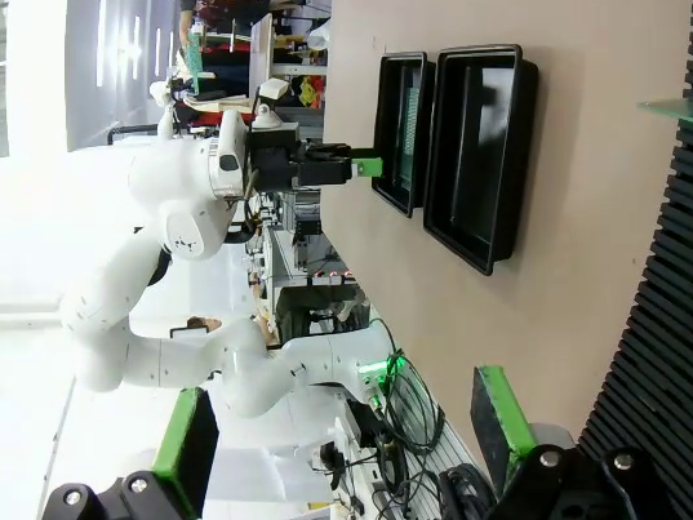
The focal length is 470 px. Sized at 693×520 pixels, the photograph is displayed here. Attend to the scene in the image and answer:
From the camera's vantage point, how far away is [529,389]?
1.214ft

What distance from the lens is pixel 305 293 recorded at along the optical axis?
9.458 ft

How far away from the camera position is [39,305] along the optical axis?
380.3 centimetres

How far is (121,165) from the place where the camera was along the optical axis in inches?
149.90

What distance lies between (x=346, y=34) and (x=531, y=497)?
892mm

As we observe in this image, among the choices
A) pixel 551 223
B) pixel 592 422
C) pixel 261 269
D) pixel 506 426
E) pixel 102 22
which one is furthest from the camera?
pixel 102 22

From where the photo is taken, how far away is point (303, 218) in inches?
110.67

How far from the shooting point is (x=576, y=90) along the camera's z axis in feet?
0.966

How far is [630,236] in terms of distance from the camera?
0.851 feet

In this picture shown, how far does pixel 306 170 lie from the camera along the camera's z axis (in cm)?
58.9

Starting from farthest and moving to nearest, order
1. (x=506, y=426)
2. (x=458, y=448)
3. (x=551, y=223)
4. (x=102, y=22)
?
(x=102, y=22) → (x=458, y=448) → (x=551, y=223) → (x=506, y=426)

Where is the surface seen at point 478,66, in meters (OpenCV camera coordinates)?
(0.126, -0.188, 0.413)

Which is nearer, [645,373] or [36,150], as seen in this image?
[645,373]

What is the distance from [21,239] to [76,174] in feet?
2.731

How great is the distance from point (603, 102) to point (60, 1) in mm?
4419

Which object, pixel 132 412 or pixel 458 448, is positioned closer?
pixel 458 448

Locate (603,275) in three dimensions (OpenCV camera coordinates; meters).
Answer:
(0.174, 0.010, 0.285)

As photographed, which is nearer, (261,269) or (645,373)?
(645,373)

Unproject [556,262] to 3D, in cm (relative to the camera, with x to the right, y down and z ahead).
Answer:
(16.1, 0.2, 33.3)

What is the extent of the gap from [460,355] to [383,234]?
0.876 ft

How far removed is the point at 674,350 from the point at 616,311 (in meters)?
0.066

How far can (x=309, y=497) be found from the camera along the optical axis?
1.055 m

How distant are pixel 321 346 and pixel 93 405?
2.881 m
